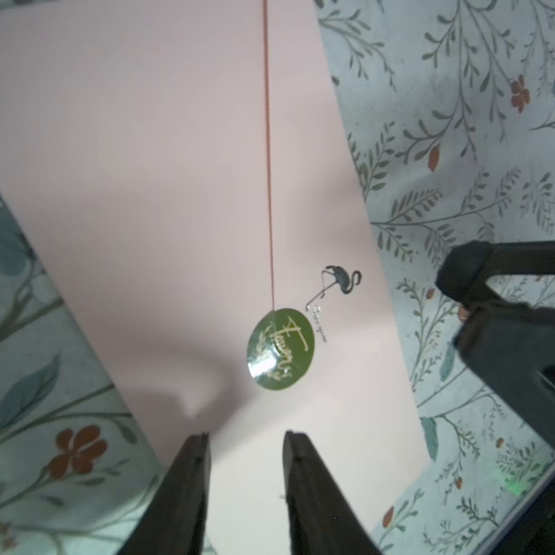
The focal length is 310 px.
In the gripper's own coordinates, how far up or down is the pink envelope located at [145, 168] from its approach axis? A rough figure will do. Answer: The pink envelope located at [145, 168] is 74 millimeters up.
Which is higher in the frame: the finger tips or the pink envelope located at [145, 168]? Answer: The pink envelope located at [145, 168] is higher in the frame.
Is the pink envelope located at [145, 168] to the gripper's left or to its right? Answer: Looks like left.
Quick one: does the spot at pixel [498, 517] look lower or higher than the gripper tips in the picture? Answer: The spot at pixel [498, 517] is lower in the picture.
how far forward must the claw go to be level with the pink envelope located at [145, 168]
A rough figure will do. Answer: 24 millimeters from the fingertips.
